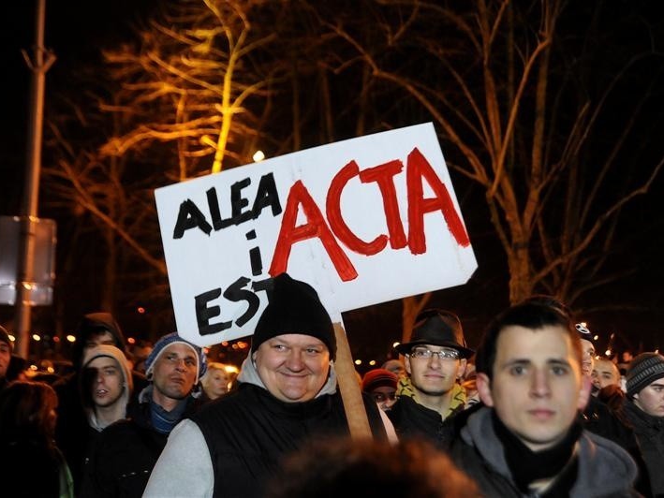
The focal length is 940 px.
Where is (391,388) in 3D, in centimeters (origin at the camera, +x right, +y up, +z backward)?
(52, -123, -829)

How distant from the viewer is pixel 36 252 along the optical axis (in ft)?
39.5

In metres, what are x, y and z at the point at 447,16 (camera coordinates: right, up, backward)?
(2.18, 4.41, -17.80)

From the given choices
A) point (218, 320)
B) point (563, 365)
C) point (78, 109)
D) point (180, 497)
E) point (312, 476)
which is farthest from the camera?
point (78, 109)

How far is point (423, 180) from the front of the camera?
4459 mm

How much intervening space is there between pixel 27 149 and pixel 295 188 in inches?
377

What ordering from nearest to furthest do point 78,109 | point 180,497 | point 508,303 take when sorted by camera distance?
point 180,497
point 78,109
point 508,303

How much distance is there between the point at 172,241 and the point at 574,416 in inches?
84.0

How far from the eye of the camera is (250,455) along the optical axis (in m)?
3.46

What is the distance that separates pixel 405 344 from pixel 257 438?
2513 millimetres

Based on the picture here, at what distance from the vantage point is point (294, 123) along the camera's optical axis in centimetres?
2179

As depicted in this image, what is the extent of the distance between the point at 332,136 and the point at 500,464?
1964cm

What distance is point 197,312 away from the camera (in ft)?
13.7

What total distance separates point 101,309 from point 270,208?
30.7 metres

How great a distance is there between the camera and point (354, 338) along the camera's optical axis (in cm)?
3443

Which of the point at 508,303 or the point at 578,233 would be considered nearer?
the point at 578,233

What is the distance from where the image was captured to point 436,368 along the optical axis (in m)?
5.76

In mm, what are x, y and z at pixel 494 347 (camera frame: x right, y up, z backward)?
(499, -304, -2892)

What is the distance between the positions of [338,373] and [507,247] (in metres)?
13.8

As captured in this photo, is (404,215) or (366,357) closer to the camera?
(404,215)

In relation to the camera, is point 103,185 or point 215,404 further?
point 103,185

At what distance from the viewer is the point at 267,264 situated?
4216mm

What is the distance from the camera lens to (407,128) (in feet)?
14.4
